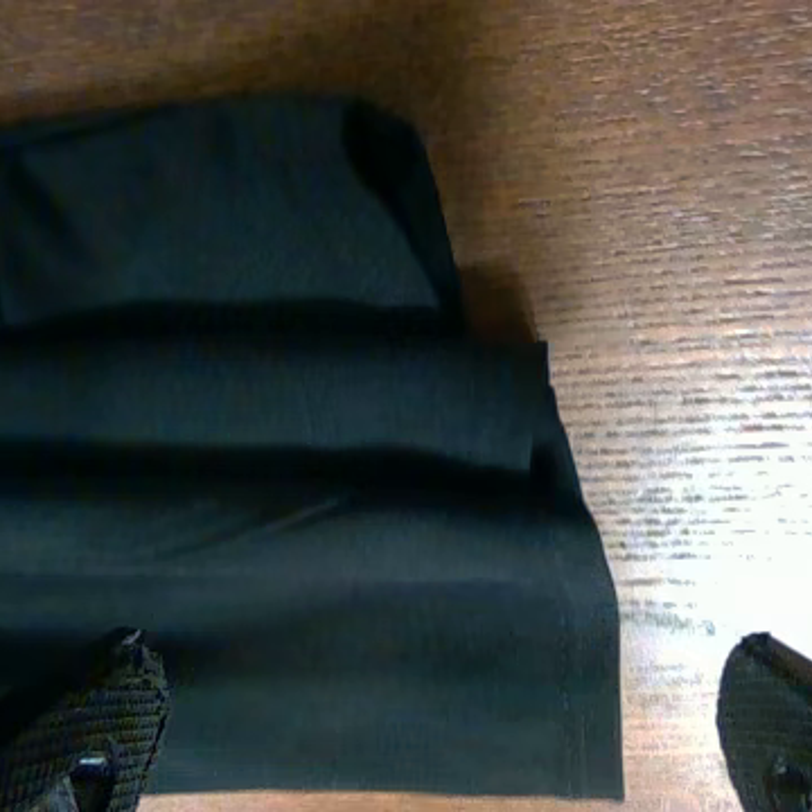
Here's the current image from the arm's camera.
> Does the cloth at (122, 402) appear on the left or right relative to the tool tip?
left
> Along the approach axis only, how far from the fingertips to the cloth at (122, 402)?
5.1 centimetres
